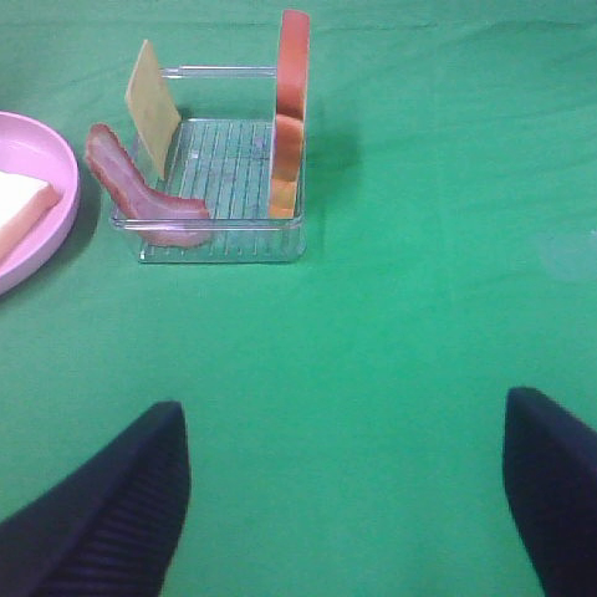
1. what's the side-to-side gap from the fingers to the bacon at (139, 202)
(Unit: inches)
left: 5.3 in
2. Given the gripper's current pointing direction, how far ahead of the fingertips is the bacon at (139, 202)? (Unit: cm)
33.9 cm
